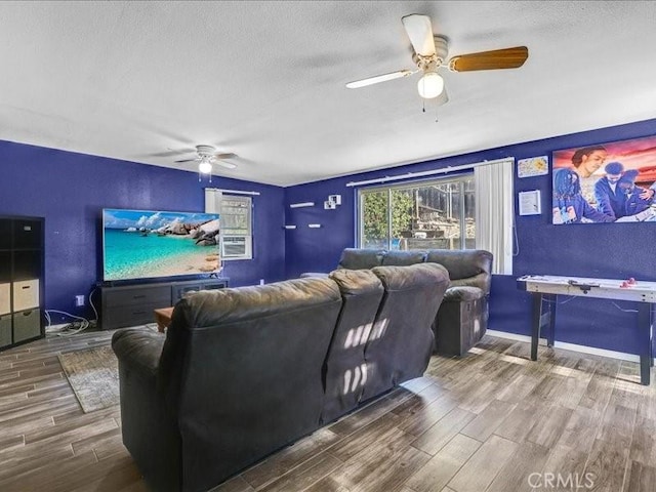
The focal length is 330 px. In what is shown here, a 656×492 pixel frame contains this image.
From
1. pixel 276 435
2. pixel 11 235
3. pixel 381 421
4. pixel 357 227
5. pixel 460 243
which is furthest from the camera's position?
pixel 357 227

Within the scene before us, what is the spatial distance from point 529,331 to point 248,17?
161 inches

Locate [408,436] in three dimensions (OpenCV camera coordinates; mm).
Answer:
(479, 1132, 1950)

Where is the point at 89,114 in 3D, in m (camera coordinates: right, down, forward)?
(-2.18, -1.20, 2.99)

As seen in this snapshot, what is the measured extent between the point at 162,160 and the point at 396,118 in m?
3.45

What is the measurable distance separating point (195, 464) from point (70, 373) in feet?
7.30

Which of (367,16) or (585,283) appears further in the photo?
(585,283)

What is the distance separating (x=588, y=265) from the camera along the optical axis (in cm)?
347

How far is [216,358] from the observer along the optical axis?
1.33 m

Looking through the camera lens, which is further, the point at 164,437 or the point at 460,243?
the point at 460,243

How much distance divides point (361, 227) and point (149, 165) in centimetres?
356

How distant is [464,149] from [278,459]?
13.0 ft

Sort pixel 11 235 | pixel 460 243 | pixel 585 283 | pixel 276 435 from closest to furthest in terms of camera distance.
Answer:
pixel 276 435, pixel 585 283, pixel 11 235, pixel 460 243

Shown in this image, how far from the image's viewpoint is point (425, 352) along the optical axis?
2605mm

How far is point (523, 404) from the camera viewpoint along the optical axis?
2.33 m

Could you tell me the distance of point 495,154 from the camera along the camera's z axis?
4133 mm

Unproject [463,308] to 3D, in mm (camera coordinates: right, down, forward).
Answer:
(1324, 604, 3193)

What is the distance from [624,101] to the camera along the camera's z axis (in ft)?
9.07

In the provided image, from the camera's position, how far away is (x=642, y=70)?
88.8 inches

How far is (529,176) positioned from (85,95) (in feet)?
14.7

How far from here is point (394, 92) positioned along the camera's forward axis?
8.59 ft

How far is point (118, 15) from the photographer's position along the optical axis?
1.70 m

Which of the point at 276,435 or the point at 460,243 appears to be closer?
the point at 276,435
